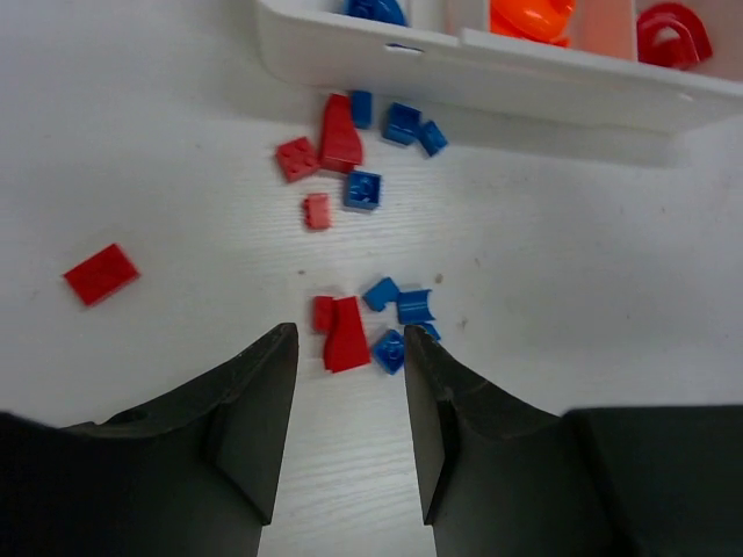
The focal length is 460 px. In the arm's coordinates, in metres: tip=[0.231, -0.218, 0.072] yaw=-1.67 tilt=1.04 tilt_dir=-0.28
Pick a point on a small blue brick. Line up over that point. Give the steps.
Small blue brick: pixel (386, 290)
Where the gripper would land: (325, 337)
Offset right in the image ≈ 0.030 m
Offset up in the image ≈ 0.022 m
Image right, in the arm's axes = (cos(yaw), sin(yaw)) = (cos(-1.67), sin(-1.67)) = (-0.099, -0.995)
Image up, in the arm's axes = (-sin(yaw), cos(yaw)) = (0.995, -0.099)
Move = offset right × image right + offset up × image up = 0.030 × (-0.099, -0.995) + 0.022 × (0.995, -0.099) = (0.019, -0.032) m
New position = tip + move = (0.231, -0.218) + (0.019, -0.032) = (0.250, -0.250) m
Length of the move = √(0.019² + (-0.032)²) = 0.037 m
Lined up already (within 0.02 m)? 0.037 ≥ 0.02, so no
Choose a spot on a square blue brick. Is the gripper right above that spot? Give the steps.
Square blue brick: pixel (432, 138)
Where the gripper would land: (325, 337)
Offset right in the image ≈ 0.053 m
Offset up in the image ≈ 0.099 m
Image right, in the arm's axes = (cos(yaw), sin(yaw)) = (cos(-1.67), sin(-1.67)) = (-0.099, -0.995)
Image up, in the arm's axes = (-sin(yaw), cos(yaw)) = (0.995, -0.099)
Move = offset right × image right + offset up × image up = 0.053 × (-0.099, -0.995) + 0.099 × (0.995, -0.099) = (0.093, -0.063) m
New position = tip + move = (0.231, -0.218) + (0.093, -0.063) = (0.324, -0.281) m
Length of the move = √(0.093² + (-0.063)²) = 0.112 m
Lined up (within 0.02 m)? 0.112 ≥ 0.02, so no
